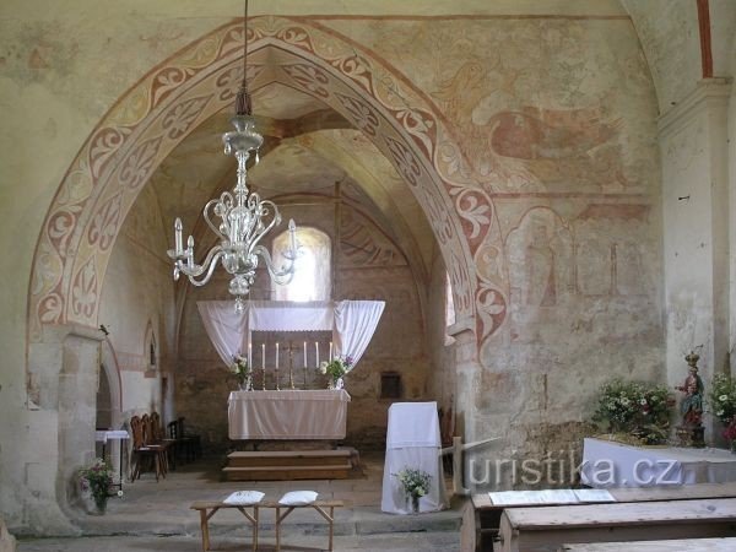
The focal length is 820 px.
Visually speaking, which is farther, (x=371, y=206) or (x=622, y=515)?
(x=371, y=206)

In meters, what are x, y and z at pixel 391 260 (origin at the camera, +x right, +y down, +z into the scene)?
(0.46, -0.30, 15.78)

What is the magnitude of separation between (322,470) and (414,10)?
620 cm

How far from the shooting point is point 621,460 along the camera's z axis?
23.1ft

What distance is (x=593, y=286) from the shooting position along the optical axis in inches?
333

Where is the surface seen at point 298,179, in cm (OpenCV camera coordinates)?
(-131, -182, 1538)

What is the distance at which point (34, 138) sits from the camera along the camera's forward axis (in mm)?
8609

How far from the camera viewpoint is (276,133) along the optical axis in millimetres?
12719

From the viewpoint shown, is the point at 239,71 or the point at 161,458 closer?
the point at 239,71

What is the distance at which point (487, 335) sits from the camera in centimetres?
834

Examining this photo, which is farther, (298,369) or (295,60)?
(298,369)

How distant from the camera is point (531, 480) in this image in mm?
8227

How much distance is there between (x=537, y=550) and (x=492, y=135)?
5.40 metres

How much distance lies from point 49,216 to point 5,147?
86 cm

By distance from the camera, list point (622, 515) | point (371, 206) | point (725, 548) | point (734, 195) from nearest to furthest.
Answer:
point (725, 548)
point (622, 515)
point (734, 195)
point (371, 206)

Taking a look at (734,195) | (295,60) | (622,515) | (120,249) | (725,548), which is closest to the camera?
(725,548)

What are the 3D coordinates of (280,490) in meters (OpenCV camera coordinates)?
(-1.11, 2.72, 10.35)

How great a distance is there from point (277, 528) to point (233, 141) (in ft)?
11.1

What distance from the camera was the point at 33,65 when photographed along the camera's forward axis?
8656mm

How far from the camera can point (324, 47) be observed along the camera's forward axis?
8.66m

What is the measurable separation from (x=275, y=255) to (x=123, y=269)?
434cm

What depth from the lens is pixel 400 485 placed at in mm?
8547

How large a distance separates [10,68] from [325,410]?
20.1ft
